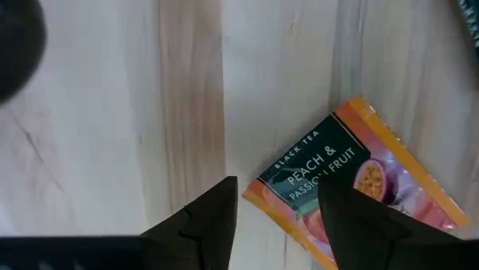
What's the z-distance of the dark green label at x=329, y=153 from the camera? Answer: 10.6 cm.
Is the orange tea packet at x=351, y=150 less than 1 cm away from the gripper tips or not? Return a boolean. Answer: false
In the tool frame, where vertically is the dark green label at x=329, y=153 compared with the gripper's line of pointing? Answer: Shift 1.5 cm up to line up.
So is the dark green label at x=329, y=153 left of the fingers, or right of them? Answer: The answer is right.
